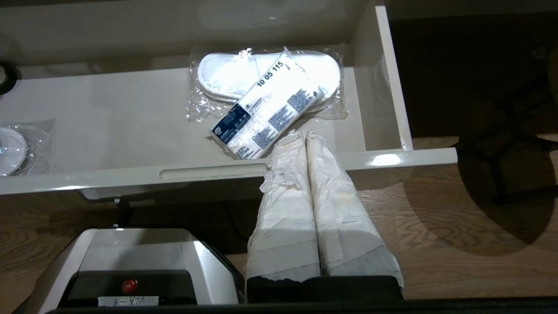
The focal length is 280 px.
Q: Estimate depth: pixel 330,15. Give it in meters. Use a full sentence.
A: In camera coordinates, pixel 330,15 has a depth of 0.499 m.
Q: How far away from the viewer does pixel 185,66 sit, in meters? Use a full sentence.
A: The range from the camera to pixel 185,66 is 0.581 m.
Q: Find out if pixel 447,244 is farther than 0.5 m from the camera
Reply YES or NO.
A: YES
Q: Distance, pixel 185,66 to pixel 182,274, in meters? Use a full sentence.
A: The estimated distance from pixel 182,274 to pixel 185,66 is 0.446 m.
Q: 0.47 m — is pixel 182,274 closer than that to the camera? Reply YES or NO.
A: NO
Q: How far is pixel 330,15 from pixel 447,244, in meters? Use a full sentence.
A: The vector from pixel 330,15 to pixel 447,244 has a length of 0.776 m.
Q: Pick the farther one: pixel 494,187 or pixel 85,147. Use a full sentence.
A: Of the pair pixel 494,187 and pixel 85,147, the one farther out is pixel 494,187.
